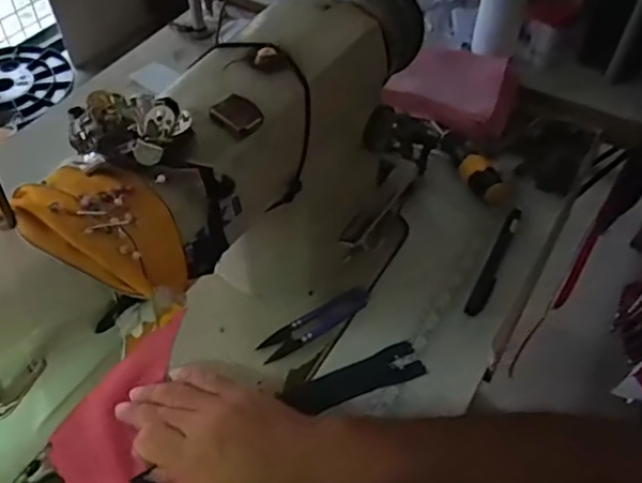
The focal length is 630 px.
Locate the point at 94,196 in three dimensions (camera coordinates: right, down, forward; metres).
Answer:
(-0.115, -0.023, 0.318)

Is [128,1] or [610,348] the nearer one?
[610,348]

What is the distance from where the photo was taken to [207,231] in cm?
35.3

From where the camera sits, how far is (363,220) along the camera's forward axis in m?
0.523

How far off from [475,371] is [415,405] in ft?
0.196

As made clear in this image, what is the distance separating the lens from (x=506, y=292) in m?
0.554

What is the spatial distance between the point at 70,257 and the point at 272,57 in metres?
0.190

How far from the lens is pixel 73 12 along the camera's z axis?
1.881 meters

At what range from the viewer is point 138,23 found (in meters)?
2.058

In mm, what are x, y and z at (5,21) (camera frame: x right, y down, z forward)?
(-896, -623, 1761)

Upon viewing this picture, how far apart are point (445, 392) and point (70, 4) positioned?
5.943ft

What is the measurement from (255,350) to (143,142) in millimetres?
236

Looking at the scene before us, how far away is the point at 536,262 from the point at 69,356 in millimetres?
424

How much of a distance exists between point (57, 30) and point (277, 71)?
1.735 meters

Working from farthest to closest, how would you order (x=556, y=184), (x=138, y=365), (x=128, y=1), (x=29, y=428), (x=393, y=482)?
(x=128, y=1) > (x=556, y=184) > (x=138, y=365) > (x=393, y=482) > (x=29, y=428)

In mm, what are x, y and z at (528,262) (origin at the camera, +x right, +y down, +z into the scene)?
(185, 19, 576)

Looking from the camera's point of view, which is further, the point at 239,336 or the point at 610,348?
the point at 610,348

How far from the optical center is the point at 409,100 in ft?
2.255

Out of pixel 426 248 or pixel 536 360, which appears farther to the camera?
pixel 536 360

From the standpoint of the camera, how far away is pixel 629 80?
668mm

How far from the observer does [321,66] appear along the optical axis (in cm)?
47.3

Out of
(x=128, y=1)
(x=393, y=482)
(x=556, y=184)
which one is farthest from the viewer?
(x=128, y=1)

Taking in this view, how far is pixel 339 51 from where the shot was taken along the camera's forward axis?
46.6 centimetres
